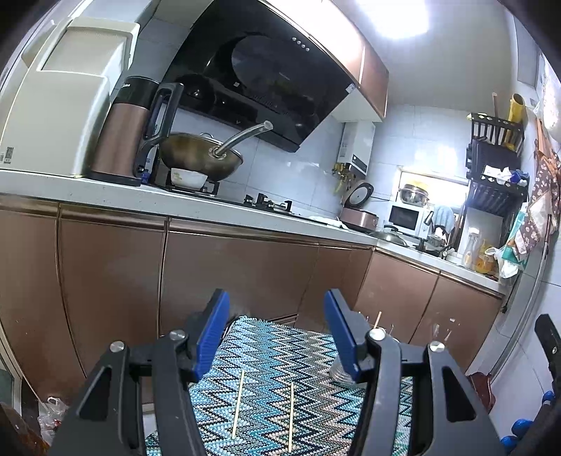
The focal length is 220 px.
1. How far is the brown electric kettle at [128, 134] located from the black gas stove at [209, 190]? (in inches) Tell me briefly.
Looks like 18.1 inches.
